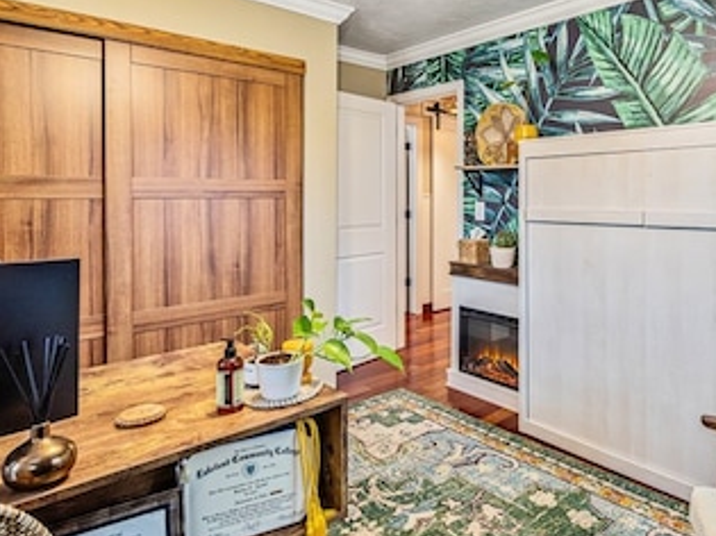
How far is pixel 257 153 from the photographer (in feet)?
10.6

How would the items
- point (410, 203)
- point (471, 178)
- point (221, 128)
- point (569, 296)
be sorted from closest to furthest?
point (569, 296), point (221, 128), point (471, 178), point (410, 203)

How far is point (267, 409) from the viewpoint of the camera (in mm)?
1428

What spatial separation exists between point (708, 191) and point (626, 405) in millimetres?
1122

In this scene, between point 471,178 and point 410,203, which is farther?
point 410,203

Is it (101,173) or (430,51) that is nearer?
(101,173)

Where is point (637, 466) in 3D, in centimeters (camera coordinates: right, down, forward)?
(137, 96, 234)

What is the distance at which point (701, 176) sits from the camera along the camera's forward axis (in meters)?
1.94

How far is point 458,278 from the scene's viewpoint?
3.62m

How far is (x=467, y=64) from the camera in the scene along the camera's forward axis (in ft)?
12.0

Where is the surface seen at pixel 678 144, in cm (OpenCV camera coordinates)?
(147, -56, 200)

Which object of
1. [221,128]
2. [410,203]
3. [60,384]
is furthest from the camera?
[410,203]

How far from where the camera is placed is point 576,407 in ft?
8.60

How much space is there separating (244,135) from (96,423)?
207 centimetres

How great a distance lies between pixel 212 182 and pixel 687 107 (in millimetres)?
2684

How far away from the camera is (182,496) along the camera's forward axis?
1.34 metres

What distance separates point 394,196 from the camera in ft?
14.7

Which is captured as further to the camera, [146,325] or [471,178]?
[471,178]

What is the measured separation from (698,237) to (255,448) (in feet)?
6.34

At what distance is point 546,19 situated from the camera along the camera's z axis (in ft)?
9.76

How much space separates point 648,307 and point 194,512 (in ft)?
6.51

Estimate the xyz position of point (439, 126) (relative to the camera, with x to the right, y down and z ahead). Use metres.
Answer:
(1.07, -1.79, 6.05)

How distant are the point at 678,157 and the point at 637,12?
1100 millimetres
